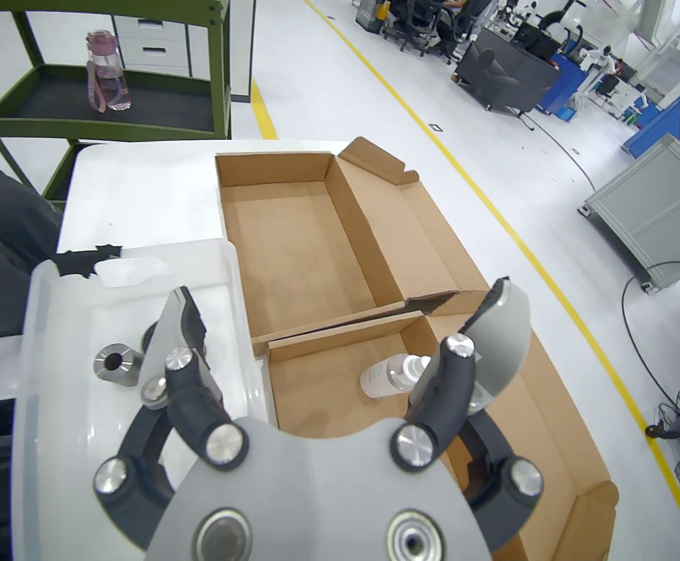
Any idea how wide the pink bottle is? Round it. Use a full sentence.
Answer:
The pink bottle measures 4 inches across.
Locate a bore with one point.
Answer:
(113,363)
